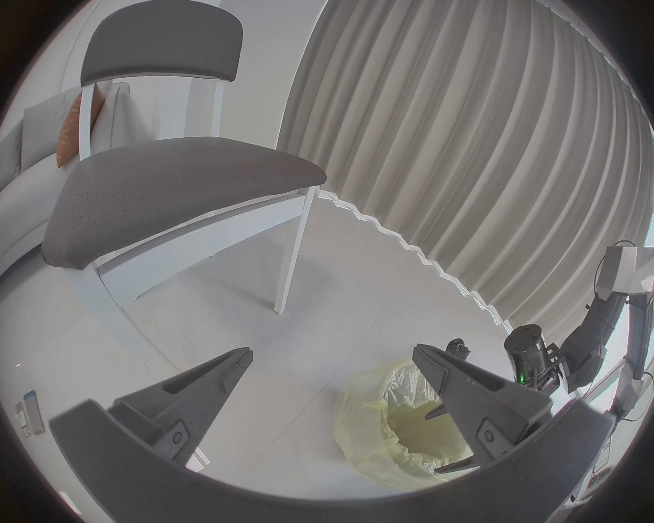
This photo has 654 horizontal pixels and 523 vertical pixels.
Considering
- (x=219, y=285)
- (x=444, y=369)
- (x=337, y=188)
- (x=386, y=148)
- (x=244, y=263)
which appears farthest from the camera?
(x=337, y=188)

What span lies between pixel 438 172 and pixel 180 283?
1.538 meters

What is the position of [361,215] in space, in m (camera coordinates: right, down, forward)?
(0.274, -0.386, 1.450)

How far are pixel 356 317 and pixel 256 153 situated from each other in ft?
1.973

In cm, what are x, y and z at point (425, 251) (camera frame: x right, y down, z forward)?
(73.1, -7.6, 123.4)

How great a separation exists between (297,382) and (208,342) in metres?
0.270

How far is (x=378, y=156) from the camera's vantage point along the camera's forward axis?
122.6 cm

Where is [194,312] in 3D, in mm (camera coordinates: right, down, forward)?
(-413, 158, 452)

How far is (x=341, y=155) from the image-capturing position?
1389 mm

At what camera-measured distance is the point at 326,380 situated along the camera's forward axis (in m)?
0.442

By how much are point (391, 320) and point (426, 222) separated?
844mm

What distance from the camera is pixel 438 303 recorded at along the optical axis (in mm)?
874

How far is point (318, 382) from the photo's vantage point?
432 millimetres

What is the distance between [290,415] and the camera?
343 millimetres

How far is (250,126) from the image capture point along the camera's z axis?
4.371 feet

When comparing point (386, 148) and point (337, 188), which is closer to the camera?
point (386, 148)

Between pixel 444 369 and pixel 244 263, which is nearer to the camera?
pixel 444 369

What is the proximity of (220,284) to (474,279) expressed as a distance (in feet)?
4.927

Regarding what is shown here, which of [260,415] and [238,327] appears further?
[238,327]

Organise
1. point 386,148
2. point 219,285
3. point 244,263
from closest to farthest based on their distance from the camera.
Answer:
point 219,285
point 244,263
point 386,148

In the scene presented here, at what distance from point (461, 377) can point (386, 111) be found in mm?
1591

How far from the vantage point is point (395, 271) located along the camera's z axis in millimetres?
987

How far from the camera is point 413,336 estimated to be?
0.652m
